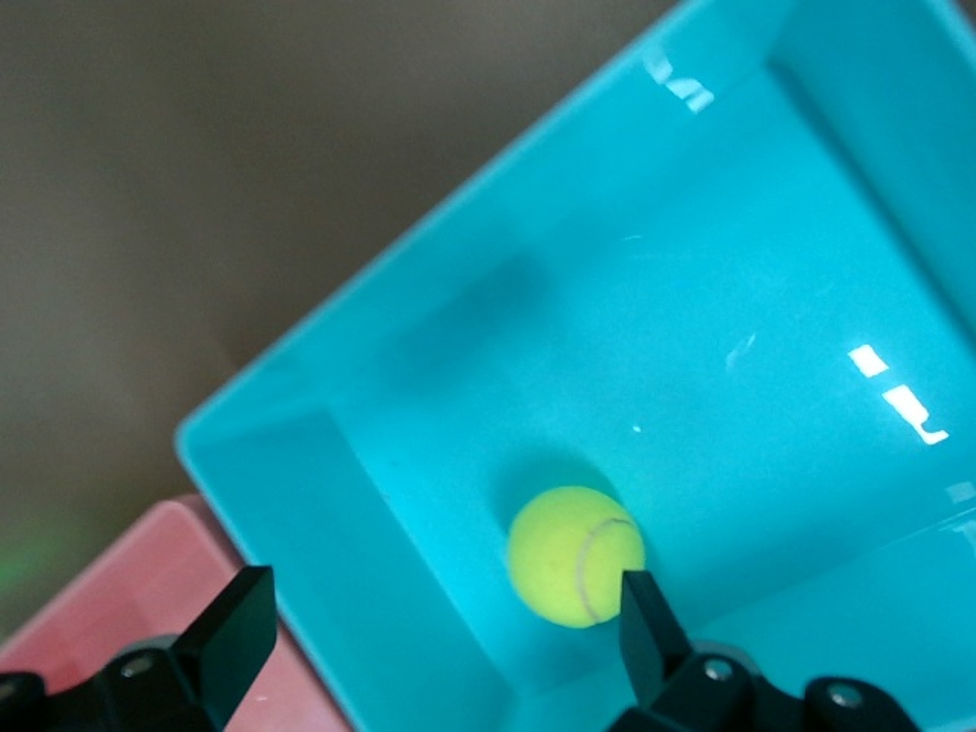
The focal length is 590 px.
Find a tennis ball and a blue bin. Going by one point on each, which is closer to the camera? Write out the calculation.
Tennis ball: pixel (575, 555), depth ≈ 26.5 cm
Blue bin: pixel (412, 366), depth ≈ 32.9 cm
Compare the depths: 26.5 < 32.9
Closer: tennis ball
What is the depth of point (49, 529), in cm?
43.5
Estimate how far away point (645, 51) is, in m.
0.182
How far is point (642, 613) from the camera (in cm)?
12.4
